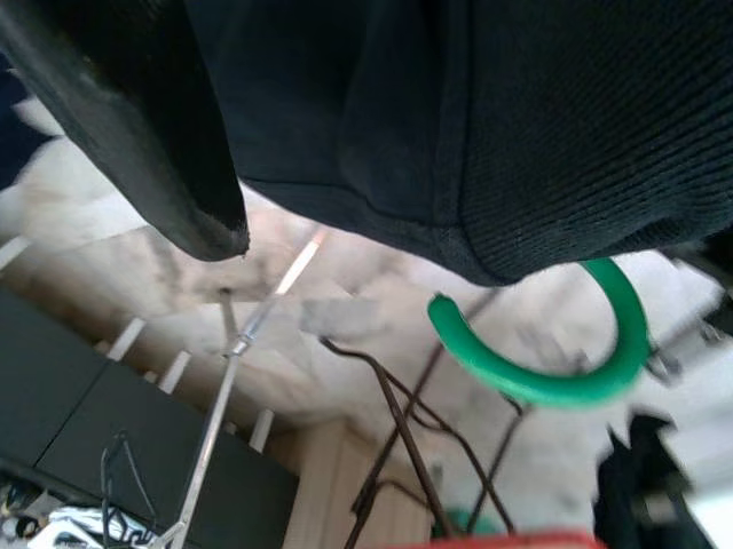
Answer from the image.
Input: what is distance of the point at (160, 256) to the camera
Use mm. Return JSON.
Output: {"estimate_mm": 1197}
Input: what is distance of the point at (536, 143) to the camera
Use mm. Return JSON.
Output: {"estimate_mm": 81}
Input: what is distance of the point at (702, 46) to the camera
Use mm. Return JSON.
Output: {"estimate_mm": 72}
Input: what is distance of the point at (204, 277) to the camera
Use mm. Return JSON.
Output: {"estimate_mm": 1220}
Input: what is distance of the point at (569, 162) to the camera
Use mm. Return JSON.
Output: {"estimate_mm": 77}
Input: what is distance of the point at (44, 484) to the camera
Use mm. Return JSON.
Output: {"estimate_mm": 1063}
